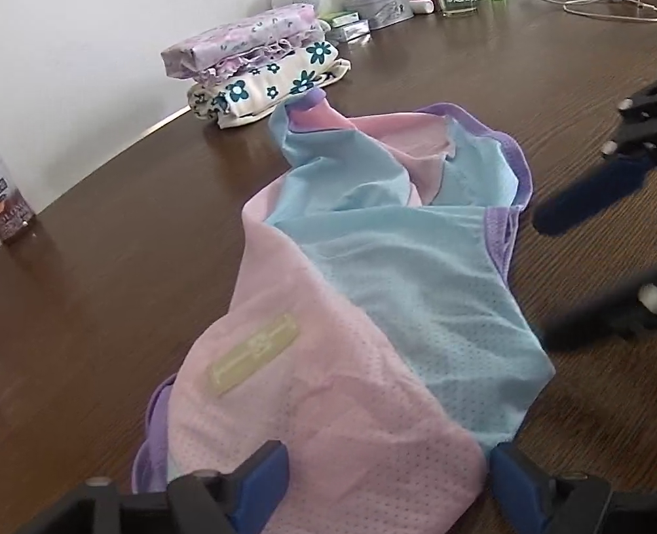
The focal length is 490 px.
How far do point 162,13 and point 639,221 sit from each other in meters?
0.700

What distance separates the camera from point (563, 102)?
0.367 metres

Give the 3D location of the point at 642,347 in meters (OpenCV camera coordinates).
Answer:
(0.130, 0.030, 0.170)

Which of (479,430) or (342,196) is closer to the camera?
(479,430)

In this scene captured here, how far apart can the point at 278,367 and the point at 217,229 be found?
204mm

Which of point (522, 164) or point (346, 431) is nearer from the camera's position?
point (346, 431)

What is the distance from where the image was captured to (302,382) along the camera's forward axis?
0.558ft

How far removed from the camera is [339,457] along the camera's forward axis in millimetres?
149

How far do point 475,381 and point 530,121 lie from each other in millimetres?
270

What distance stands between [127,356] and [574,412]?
247 millimetres

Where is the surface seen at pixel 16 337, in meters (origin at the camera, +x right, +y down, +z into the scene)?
(-0.273, 0.049, 0.356)

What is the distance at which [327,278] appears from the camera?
221mm

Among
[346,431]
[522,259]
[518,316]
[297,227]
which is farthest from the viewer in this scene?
[297,227]

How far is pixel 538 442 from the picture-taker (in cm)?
15.7

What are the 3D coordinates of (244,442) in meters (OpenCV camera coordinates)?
(-0.031, 0.061, 0.163)

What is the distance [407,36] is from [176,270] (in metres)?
0.548

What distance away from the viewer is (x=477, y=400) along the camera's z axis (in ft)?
0.520

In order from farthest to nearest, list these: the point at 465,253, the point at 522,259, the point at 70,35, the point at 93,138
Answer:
the point at 93,138, the point at 70,35, the point at 522,259, the point at 465,253

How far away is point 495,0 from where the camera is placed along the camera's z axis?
2.610 ft

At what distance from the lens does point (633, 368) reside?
0.165 metres

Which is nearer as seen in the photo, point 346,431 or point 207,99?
point 346,431

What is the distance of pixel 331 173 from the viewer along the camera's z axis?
0.335 meters

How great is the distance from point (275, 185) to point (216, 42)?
25.1 cm
